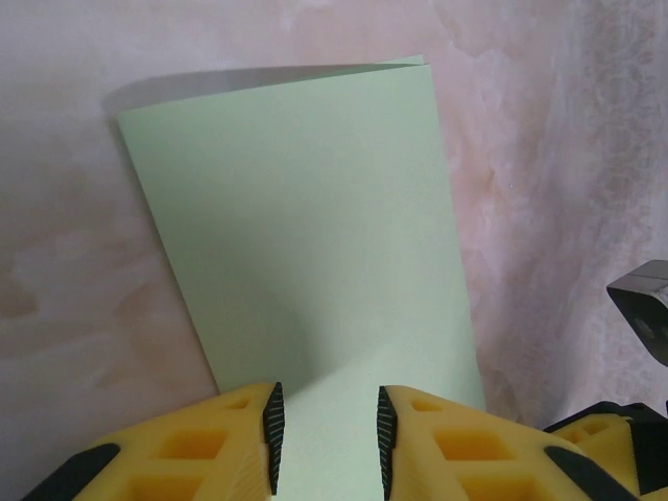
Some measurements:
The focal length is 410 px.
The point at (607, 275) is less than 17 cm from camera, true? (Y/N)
N
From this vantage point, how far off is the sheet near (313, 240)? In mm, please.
104 mm
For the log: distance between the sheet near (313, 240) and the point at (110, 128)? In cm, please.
5.1 cm
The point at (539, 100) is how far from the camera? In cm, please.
18.6 cm
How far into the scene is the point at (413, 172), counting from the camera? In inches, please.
5.1 in
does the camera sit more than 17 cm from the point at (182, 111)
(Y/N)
N
